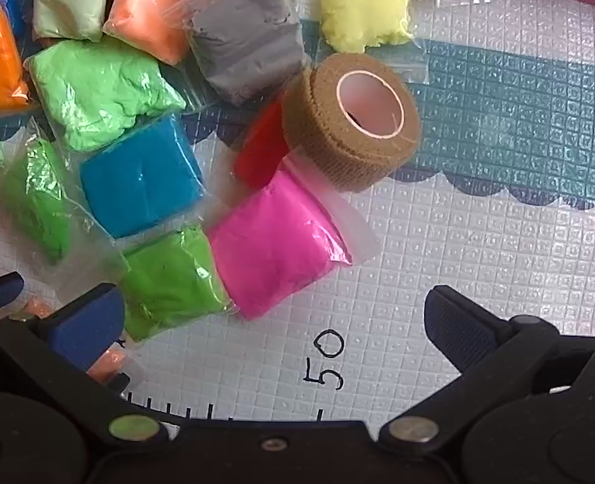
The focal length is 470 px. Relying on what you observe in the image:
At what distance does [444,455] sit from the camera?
0.058 m

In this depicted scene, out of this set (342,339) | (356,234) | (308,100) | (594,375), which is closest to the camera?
(594,375)

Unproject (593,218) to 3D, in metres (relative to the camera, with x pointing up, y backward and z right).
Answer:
(0.007, -0.198, 0.144)

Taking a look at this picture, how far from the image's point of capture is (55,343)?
8.8 cm

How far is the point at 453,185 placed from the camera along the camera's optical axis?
0.199 m

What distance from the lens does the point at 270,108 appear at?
0.619 feet

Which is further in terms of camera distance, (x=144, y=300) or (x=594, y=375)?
(x=144, y=300)

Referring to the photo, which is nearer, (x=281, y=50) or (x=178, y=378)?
(x=281, y=50)

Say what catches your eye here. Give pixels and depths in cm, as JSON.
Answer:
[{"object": "bright pink clay bag", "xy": [272, 241], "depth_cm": 18.3}, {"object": "tan bandage roll", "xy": [350, 120], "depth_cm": 15.8}]

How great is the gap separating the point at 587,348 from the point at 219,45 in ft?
0.507

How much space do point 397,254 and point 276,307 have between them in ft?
0.187

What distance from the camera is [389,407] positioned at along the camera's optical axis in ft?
0.687

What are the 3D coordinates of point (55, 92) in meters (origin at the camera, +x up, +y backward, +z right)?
(0.063, -0.179, -0.105)

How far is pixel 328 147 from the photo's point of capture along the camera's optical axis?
0.518ft

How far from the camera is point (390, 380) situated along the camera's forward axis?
20.8 cm

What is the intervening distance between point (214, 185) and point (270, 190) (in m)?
0.035

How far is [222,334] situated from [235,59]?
4.70 inches

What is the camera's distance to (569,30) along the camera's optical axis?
0.188m
